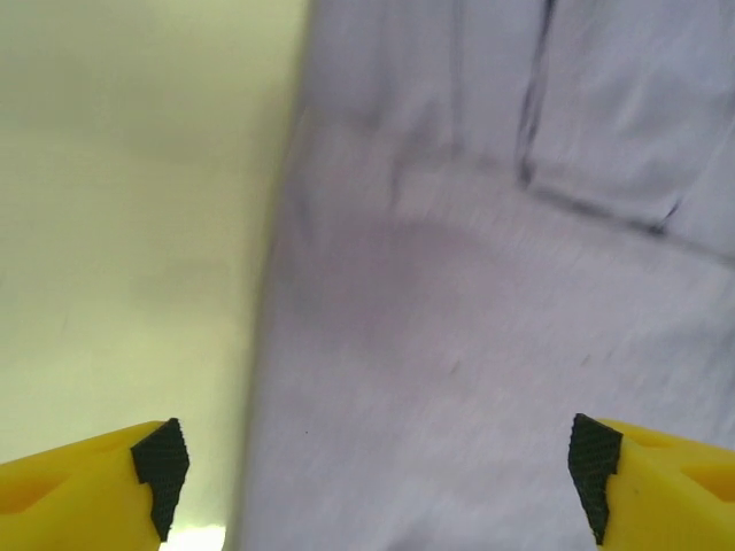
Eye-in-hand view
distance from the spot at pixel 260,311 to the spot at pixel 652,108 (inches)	9.5
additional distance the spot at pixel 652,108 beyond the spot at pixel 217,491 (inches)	3.5
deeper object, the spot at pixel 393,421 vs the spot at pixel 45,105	spot at pixel 393,421
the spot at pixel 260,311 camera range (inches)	6.7
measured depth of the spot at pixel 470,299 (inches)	8.0
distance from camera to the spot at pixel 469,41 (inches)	8.1
